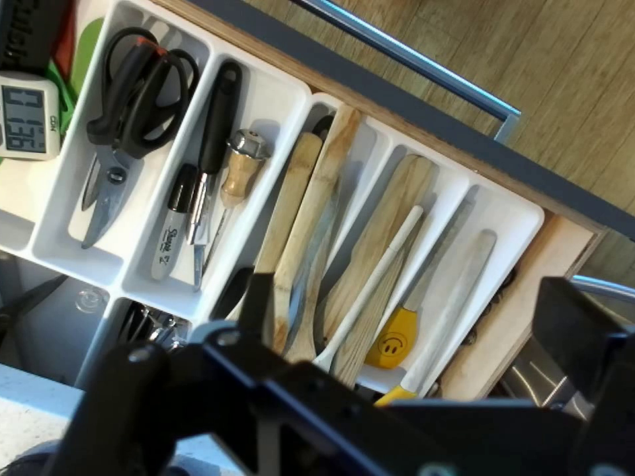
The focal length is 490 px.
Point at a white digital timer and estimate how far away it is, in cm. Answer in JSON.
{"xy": [20, 115], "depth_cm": 45.7}
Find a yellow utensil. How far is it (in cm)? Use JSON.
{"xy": [392, 340], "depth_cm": 60.2}
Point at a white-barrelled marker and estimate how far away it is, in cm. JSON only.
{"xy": [170, 228], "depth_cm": 52.4}
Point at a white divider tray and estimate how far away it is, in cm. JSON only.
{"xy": [18, 211], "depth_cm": 51.7}
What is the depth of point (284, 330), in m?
0.508
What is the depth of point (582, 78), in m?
1.394
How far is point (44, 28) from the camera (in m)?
0.440
